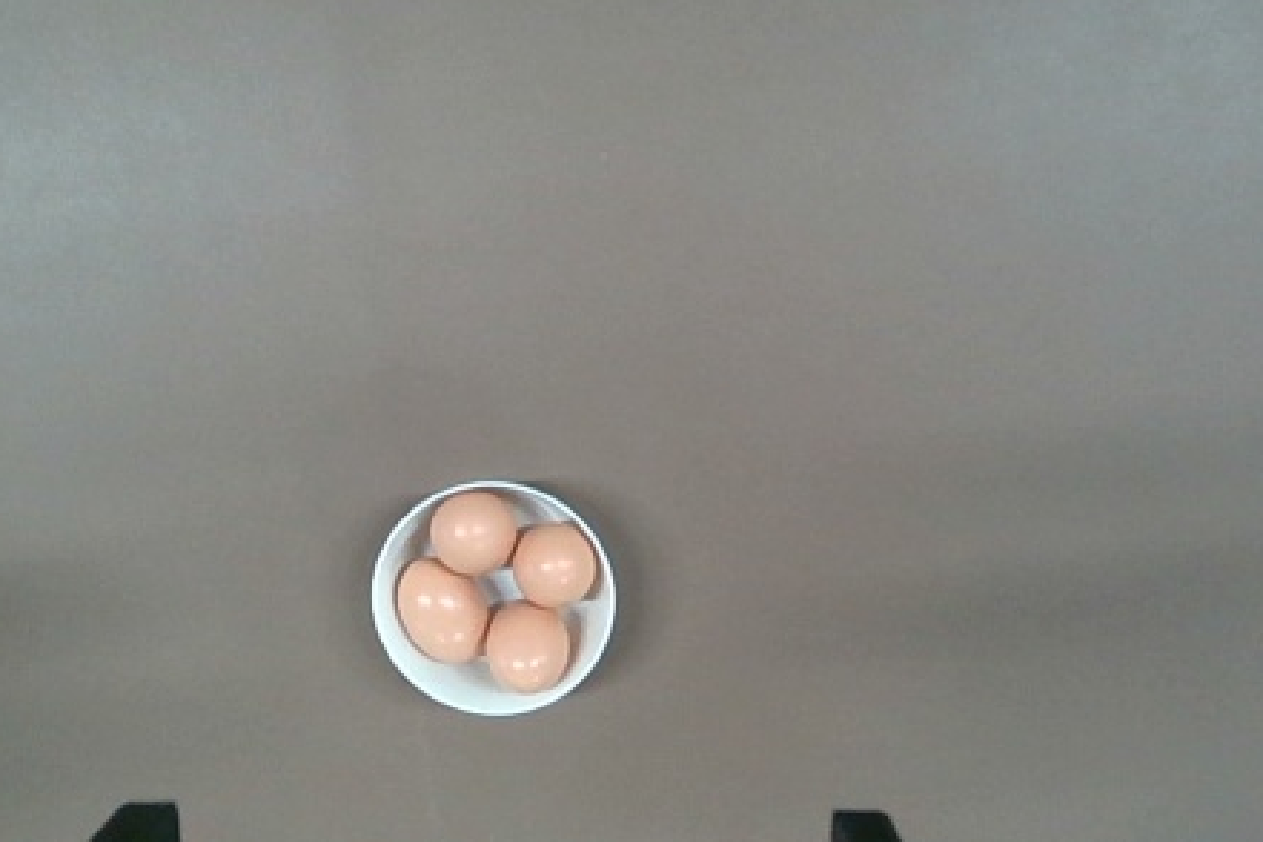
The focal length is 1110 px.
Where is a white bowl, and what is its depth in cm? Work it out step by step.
Location: (462, 685)
Edge pixels: (373, 598), (614, 598)
Size in the image = 614 − 373 = 241 px
Actual size ≈ 12.0 cm
Depth = focal length × actual size ÷ size in the image = 1110 × 12.0 ÷ 241 = 55.3 cm
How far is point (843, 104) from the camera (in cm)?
54.4
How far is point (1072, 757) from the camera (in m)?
0.600
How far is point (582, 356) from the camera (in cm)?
56.7
